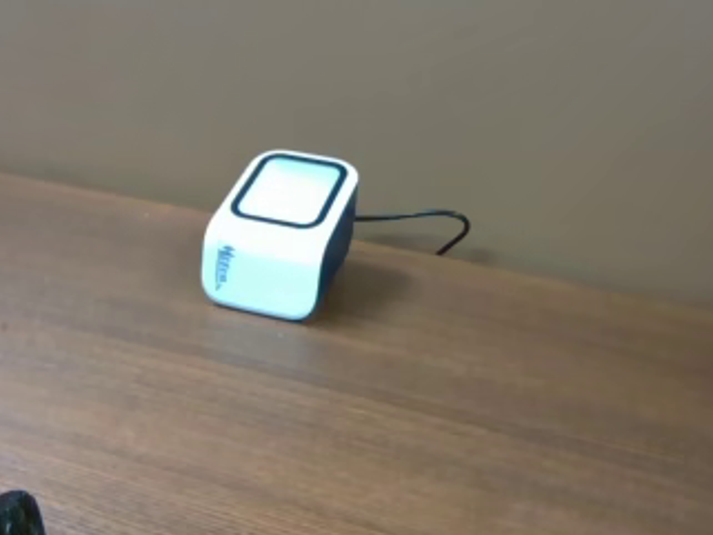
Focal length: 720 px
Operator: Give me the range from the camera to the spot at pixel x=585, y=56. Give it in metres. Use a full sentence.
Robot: The range from the camera to the spot at pixel x=585, y=56 is 0.567 m.
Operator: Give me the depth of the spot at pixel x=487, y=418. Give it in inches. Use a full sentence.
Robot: The range from the camera to the spot at pixel x=487, y=418 is 17.1 in.
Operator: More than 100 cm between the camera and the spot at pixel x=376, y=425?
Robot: no
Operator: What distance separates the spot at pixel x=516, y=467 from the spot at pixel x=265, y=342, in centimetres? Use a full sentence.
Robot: The distance from the spot at pixel x=516, y=467 to the spot at pixel x=265, y=342 is 19.0 cm.
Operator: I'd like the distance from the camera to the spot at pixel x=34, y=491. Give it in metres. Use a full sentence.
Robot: Relative to the camera, the spot at pixel x=34, y=491 sits at a depth of 0.355 m.
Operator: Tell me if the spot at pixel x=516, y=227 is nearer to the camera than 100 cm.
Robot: yes
